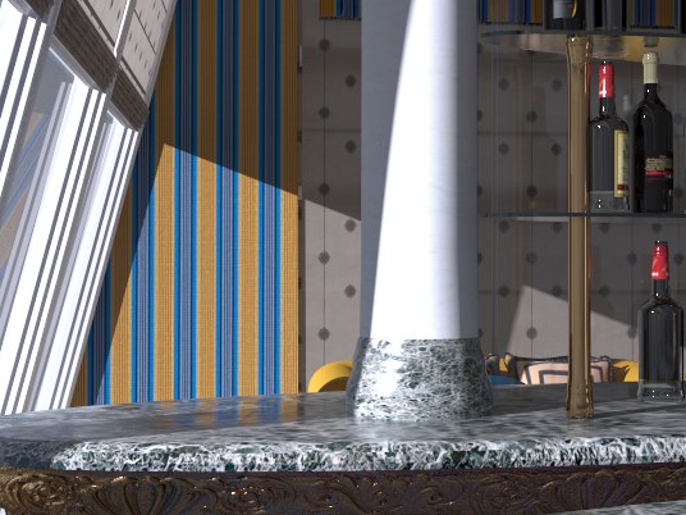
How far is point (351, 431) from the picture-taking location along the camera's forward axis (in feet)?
5.01

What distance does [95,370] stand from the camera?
694cm

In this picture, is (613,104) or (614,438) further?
(613,104)

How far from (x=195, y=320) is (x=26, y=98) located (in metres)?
3.17

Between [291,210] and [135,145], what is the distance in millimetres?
1017

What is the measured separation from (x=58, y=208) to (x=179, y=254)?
161 centimetres

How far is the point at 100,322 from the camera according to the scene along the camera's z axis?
6946 mm

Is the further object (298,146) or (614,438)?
(298,146)

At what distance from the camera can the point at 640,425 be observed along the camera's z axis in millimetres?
1564

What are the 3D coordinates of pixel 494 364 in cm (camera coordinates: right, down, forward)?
(23, 16, 174)

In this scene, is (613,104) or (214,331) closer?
(613,104)

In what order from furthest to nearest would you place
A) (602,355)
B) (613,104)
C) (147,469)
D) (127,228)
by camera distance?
1. (127,228)
2. (602,355)
3. (613,104)
4. (147,469)

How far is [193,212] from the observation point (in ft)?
23.0

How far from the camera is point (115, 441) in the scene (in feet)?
4.75

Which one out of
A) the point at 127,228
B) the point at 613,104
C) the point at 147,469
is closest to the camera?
the point at 147,469

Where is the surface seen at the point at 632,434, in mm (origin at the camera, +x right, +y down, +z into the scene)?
(382, 233, 1478)

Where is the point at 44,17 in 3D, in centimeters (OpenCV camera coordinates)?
(-103, -83, 397)

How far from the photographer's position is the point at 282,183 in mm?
7037

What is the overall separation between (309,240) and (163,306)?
979 millimetres

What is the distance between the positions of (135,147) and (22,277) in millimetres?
4238

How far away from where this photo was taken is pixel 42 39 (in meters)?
3.97

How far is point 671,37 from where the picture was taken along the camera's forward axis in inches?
63.5

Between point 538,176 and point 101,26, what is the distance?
3646 millimetres
